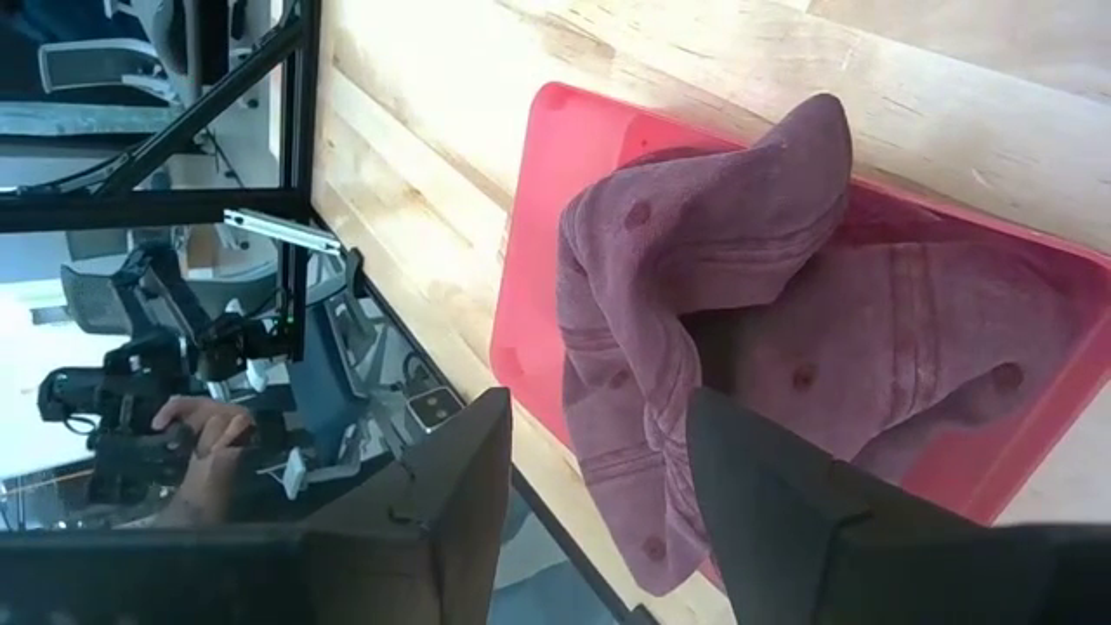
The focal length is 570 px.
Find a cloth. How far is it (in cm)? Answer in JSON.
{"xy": [877, 322], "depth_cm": 16.9}
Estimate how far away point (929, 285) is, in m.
0.17
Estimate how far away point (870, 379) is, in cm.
16.4
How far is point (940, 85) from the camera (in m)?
0.22
